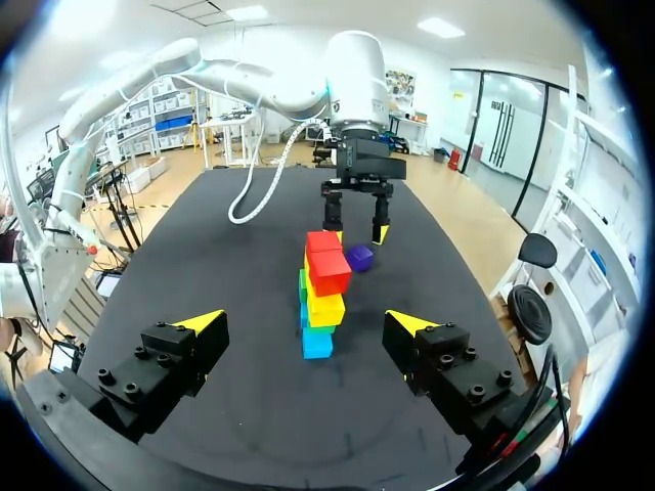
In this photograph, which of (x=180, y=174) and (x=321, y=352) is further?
(x=180, y=174)

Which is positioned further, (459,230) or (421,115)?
(421,115)

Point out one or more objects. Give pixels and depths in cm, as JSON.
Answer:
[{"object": "purple cube", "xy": [360, 256], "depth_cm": 33.5}]

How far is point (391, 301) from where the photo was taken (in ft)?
0.984

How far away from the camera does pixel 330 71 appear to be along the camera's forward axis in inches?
10.51

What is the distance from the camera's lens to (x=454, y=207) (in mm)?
2265

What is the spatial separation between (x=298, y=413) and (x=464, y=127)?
5.115m

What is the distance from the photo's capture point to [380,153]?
0.300 m

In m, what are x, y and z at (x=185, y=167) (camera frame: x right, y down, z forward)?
(-1.944, -1.082, 2.748)

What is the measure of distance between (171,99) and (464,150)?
600.5 centimetres

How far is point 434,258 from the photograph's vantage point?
0.380 m

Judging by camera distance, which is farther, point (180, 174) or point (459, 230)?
point (180, 174)

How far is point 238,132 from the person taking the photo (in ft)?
11.628

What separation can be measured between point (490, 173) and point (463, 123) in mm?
1255

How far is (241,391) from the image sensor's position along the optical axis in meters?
0.184

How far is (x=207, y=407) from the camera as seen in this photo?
0.160 meters

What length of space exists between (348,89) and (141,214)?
240.3 cm

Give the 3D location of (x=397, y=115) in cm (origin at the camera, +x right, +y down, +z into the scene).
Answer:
(175.8, -259.6, 377.5)
